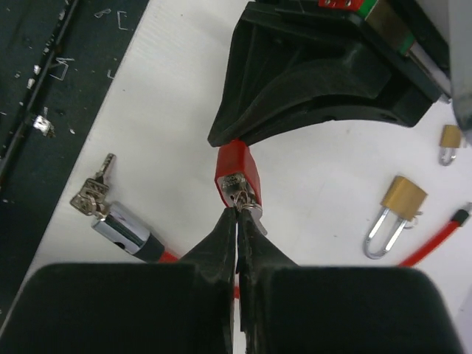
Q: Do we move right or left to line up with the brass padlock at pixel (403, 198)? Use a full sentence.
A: Relative to the gripper, the brass padlock at pixel (403, 198) is on the right.
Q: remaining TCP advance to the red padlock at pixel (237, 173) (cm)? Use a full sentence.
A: The red padlock at pixel (237, 173) lies ahead of the gripper tips, along the gripper axis, by 1.6 cm.
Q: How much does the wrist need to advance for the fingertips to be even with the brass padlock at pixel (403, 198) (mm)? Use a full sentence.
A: The forward offset of the brass padlock at pixel (403, 198) from the gripper's fingertips along the gripper's axis is 142 mm.
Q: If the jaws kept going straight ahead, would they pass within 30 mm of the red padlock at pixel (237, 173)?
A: yes
